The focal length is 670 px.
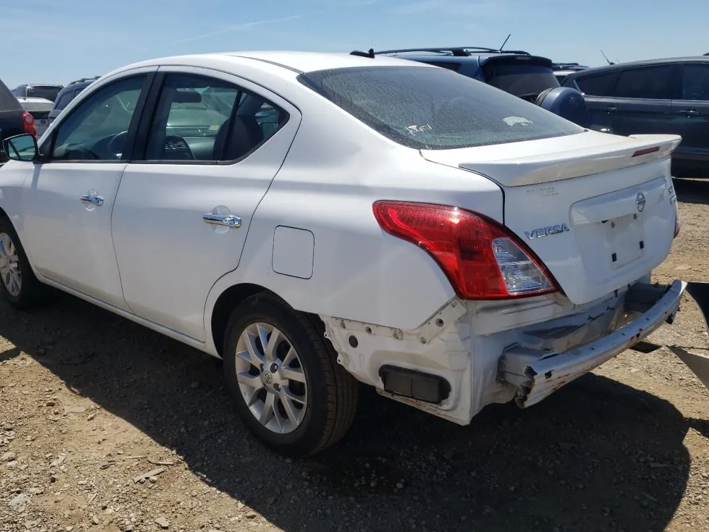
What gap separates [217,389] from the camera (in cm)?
367

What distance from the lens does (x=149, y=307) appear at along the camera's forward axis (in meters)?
3.46

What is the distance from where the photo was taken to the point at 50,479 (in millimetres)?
2922

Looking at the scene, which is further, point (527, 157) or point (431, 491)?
point (431, 491)

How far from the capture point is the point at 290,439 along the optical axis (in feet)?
9.53

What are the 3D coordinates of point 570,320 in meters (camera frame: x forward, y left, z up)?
(2.55, -0.81, -0.20)

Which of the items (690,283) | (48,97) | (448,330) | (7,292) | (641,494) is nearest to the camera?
(448,330)

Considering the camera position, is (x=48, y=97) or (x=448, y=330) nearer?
(x=448, y=330)

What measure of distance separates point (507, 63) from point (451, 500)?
509cm

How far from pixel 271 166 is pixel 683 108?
299 inches

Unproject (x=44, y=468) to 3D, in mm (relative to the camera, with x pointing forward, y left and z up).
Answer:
(3003, 1391, -906)

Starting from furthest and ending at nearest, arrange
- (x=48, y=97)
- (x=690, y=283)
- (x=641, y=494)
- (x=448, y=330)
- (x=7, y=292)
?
1. (x=48, y=97)
2. (x=7, y=292)
3. (x=690, y=283)
4. (x=641, y=494)
5. (x=448, y=330)

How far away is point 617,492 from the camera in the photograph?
9.08ft

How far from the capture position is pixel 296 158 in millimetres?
2770

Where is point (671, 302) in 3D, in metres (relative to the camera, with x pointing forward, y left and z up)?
(2.89, -1.34, -0.15)

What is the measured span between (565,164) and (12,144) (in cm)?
361

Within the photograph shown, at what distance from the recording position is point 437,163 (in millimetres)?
2418

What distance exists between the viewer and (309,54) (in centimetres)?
346

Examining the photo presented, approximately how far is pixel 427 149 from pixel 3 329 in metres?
3.47

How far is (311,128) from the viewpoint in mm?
2748

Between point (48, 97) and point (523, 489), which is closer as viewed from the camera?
point (523, 489)

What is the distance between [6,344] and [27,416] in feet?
3.62

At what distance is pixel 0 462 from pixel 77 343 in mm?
1348
